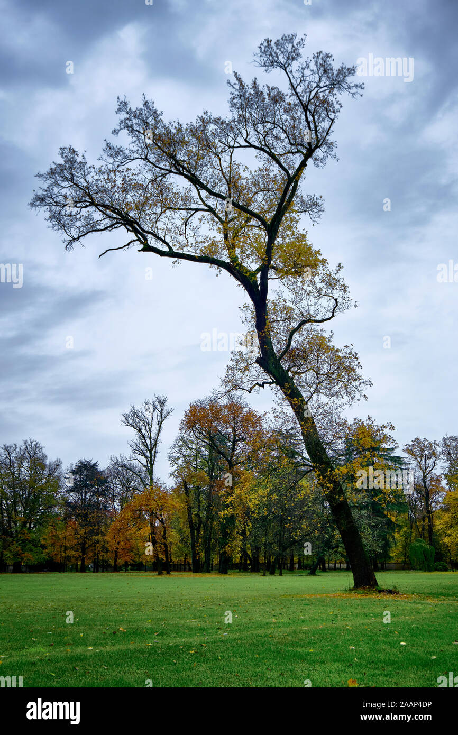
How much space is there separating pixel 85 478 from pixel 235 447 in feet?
88.6

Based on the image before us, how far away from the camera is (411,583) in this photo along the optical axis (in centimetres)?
2442

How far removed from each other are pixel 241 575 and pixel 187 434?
13397 millimetres

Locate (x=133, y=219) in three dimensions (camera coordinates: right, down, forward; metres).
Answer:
(-3.43, -5.30, 16.72)

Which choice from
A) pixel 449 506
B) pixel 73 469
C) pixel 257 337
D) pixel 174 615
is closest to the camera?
pixel 174 615

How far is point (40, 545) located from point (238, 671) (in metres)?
54.6

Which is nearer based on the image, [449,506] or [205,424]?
[205,424]

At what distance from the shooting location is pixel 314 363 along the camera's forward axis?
17719 millimetres

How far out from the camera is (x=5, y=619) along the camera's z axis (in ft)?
33.6

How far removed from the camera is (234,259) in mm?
16953

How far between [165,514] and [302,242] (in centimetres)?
3288

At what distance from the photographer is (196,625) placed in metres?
9.16

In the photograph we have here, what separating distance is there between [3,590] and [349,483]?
51.2 ft

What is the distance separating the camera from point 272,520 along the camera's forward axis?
136 feet

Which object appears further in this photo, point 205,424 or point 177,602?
point 205,424

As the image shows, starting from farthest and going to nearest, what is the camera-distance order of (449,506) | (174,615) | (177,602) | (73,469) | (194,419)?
(73,469)
(449,506)
(194,419)
(177,602)
(174,615)

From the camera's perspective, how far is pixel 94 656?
21.3 feet

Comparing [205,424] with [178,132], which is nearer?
[178,132]

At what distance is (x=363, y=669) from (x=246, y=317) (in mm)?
13853

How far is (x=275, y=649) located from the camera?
22.6 feet

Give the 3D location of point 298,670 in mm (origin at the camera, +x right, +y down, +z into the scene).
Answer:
(853, 3715, 5746)

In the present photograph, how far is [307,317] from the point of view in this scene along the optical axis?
17984 mm

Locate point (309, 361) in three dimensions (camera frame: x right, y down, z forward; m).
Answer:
(3.04, -0.23, 17.77)
